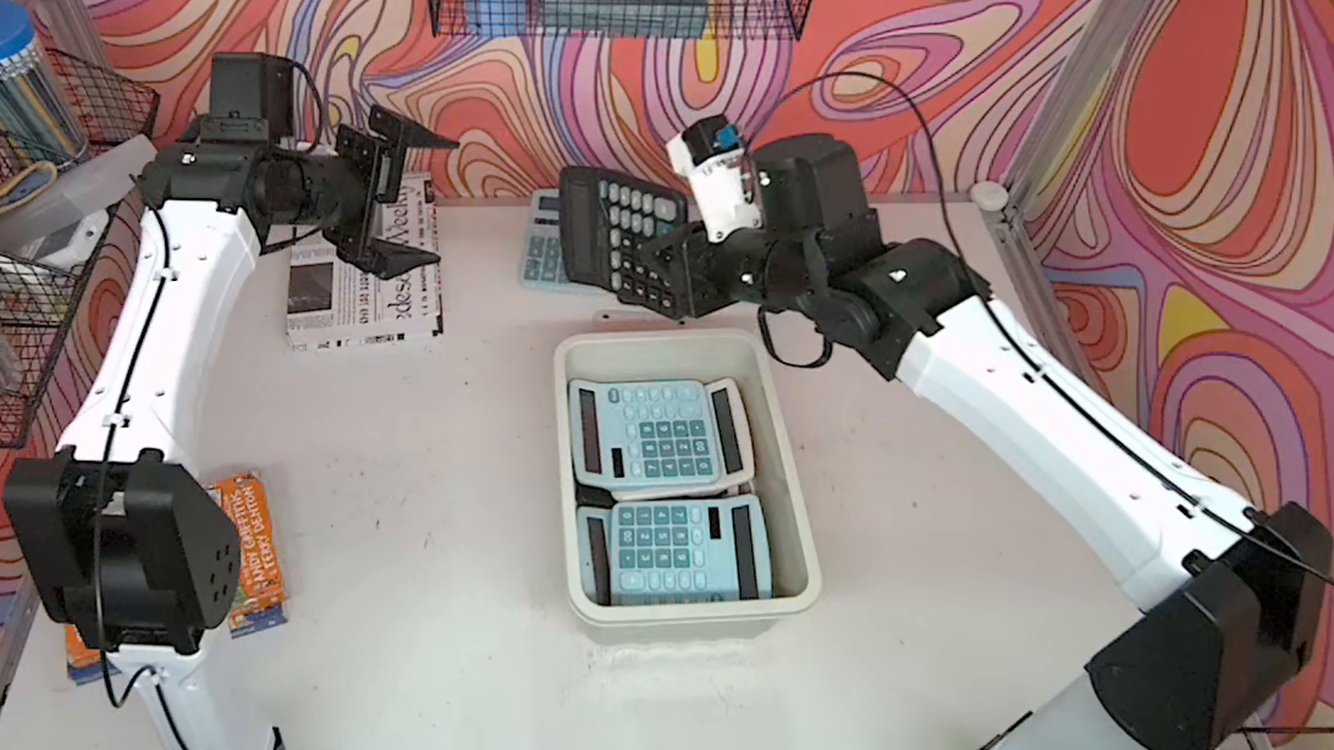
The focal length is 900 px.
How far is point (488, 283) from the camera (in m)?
1.137
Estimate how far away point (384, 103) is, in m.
1.143
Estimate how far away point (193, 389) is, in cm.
52.4
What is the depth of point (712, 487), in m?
0.876
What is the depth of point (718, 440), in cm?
90.7
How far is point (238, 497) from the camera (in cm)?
88.6
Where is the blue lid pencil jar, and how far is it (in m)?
(33, 109), 0.751 m
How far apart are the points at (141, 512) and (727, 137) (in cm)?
46.2
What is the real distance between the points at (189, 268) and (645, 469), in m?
0.497
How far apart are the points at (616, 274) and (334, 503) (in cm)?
39.8
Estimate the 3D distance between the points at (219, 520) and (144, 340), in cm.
11.3
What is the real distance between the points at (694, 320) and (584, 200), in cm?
18.9
